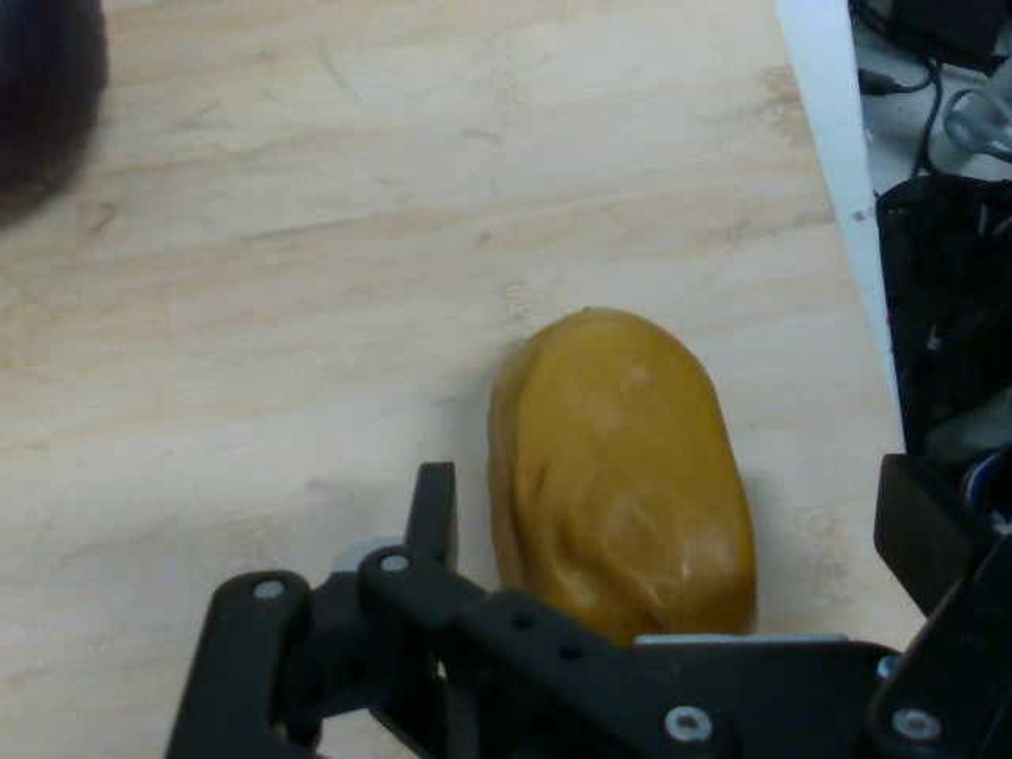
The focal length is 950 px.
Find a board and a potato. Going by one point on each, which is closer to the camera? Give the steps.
Board: at (318, 237), depth ≈ 23.5 cm
Potato: at (625, 459), depth ≈ 17.8 cm
Comparison: 17.8 < 23.5
Closer: potato
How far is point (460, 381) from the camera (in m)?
0.23
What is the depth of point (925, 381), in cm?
63.0
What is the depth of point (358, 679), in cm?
13.6
